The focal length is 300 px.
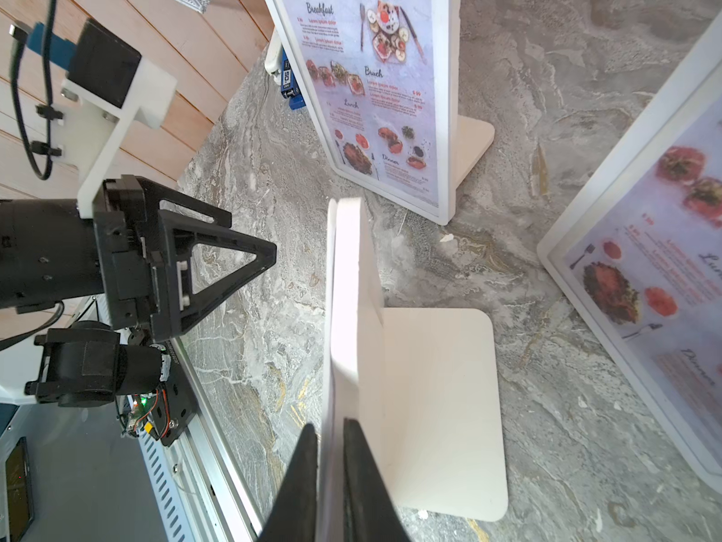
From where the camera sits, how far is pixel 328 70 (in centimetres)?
25.2

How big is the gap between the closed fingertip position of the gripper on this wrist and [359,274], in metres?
0.051

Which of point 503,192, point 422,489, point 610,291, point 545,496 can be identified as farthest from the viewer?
point 503,192

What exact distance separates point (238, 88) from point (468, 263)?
522mm

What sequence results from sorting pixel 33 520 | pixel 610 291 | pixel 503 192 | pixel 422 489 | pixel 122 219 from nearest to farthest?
pixel 122 219 → pixel 610 291 → pixel 422 489 → pixel 503 192 → pixel 33 520

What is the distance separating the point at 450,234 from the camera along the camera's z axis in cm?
31.3

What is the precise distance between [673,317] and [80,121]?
34.1 cm

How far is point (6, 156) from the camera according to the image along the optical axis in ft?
1.375

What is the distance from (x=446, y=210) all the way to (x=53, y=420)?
79.1cm

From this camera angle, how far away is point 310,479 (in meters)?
0.070

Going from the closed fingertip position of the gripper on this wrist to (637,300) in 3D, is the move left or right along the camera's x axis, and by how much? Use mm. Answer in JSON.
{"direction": "right", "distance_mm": 172}

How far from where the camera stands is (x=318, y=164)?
414mm

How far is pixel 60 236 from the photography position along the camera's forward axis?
0.148 m

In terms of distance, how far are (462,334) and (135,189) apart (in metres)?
0.270

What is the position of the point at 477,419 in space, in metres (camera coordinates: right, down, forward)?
(0.095, 0.115, 0.264)

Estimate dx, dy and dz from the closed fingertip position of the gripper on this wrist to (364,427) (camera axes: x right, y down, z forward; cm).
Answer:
(0.9, -0.1, 0.7)

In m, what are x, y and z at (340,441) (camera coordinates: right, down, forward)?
(-0.007, 0.046, 0.089)

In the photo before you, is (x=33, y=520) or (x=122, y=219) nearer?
(x=122, y=219)

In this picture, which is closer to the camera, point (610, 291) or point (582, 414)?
point (610, 291)

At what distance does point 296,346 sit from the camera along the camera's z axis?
1.166ft

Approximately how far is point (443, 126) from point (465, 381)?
0.644ft

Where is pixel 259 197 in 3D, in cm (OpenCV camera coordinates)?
(-15.8, -10.6, 45.0)

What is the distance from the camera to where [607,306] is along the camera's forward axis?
22.3cm

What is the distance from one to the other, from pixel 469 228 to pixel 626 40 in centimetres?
20.1

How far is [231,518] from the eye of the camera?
33.0cm

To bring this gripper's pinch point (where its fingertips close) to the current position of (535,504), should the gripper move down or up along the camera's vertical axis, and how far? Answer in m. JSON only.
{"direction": "down", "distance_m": 0.110}

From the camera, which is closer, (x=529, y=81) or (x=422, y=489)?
(x=422, y=489)
